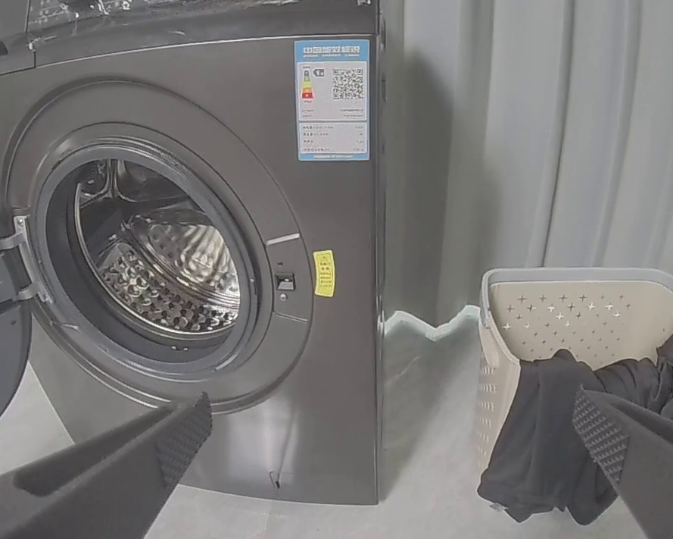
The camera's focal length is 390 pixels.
Taking the spot at (x=464, y=452) as the reference, how far behind it is the spot at (x=613, y=225) in depth? Answer in centimetres.
By about 20.9 cm.
which is nearer, the spot at (x=642, y=263) or the spot at (x=555, y=112)
That's the spot at (x=555, y=112).
If you measured from the camera, how much farther would the spot at (x=516, y=335) be than the spot at (x=148, y=130)? Answer in centimetres.
Estimated 32.7 cm.
Estimate the true distance between the spot at (x=642, y=263) and the spot at (x=516, y=335). Answer in centimetres.
They're about 59.1 cm apart.
How far back from the lens is the spot at (x=321, y=172)? Answer in centimetres.
That's 36.6 cm.
